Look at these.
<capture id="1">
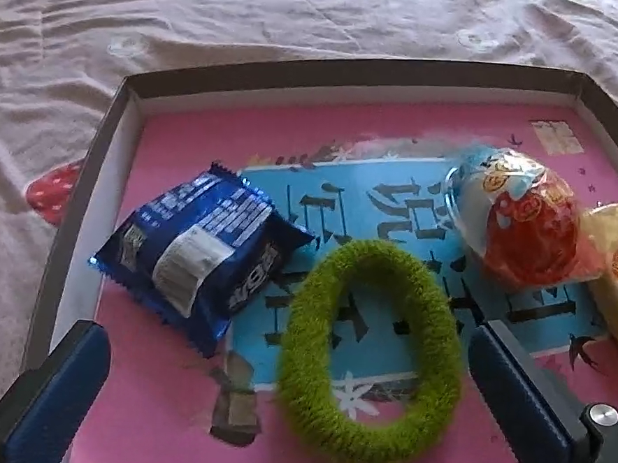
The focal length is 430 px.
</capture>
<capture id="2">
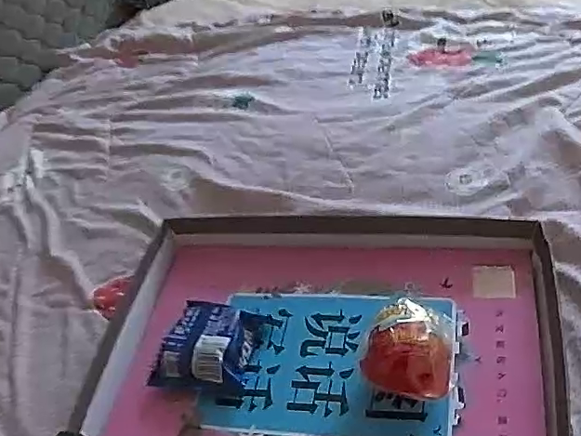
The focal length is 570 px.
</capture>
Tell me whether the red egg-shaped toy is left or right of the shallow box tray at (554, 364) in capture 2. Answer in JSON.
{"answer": "left"}
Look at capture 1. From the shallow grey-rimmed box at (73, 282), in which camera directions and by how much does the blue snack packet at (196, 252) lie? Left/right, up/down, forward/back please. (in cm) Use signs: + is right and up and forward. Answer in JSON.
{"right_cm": 5.6, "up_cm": 1.5, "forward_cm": -0.4}
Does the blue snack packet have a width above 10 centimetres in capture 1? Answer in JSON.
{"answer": false}
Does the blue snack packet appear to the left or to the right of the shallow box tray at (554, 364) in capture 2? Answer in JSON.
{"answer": "left"}
